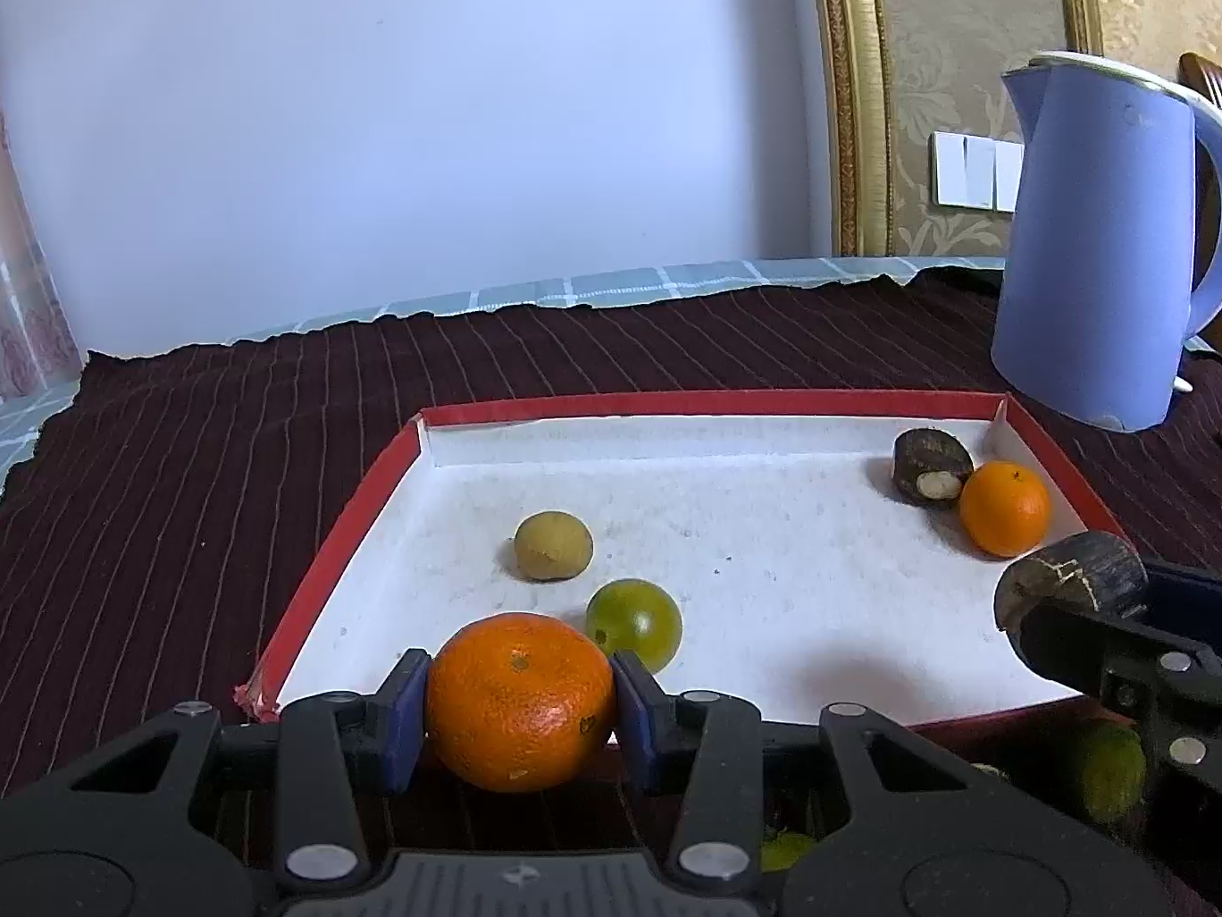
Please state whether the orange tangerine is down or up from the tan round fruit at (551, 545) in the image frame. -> Down.
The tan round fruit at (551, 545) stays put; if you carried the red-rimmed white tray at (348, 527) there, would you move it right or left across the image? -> Right.
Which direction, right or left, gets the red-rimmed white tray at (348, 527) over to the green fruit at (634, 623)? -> Right.
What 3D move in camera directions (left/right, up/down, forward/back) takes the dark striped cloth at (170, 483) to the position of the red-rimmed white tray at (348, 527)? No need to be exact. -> Right by 16 cm, down by 2 cm, back by 12 cm.
